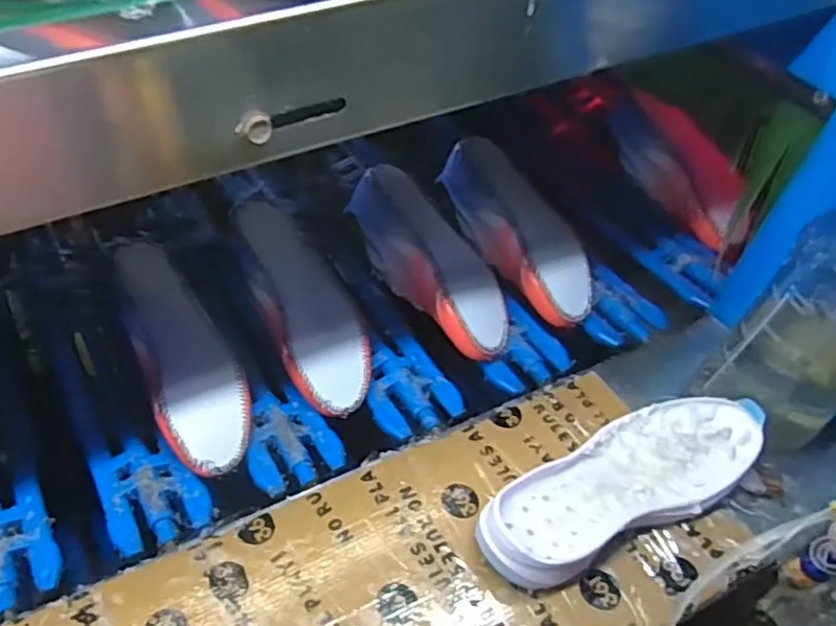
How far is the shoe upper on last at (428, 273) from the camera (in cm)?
77.3
